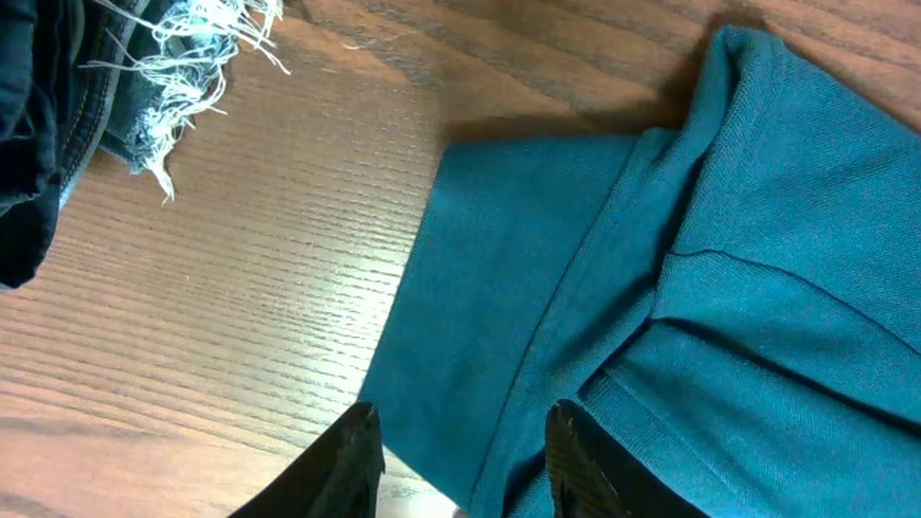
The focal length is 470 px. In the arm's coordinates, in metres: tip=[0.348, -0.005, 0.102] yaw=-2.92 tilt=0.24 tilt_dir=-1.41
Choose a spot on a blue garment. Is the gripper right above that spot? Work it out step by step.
Blue garment: pixel (664, 275)
Where the gripper would land: (458, 284)
Gap right in the picture ≈ 0.086 m
Gap up in the picture ≈ 0.005 m
Picture right, in the arm's axes = (cos(yaw), sin(yaw)) = (cos(-2.92), sin(-2.92)) = (-0.976, -0.220)
Picture up, in the arm's axes = (-sin(yaw), cos(yaw)) = (0.220, -0.976)
Move = gap right · picture right + gap up · picture up = 0.086 · (-0.976, -0.220) + 0.005 · (0.220, -0.976) = (-0.083, -0.024) m
Target = tip + move = (0.348, -0.005) + (-0.083, -0.024) = (0.265, -0.029) m
Distance to move = √((-0.083)² + (-0.024)²) = 0.086 m
Lined up (within 0.02 m)? 0.086 ≥ 0.02, so no
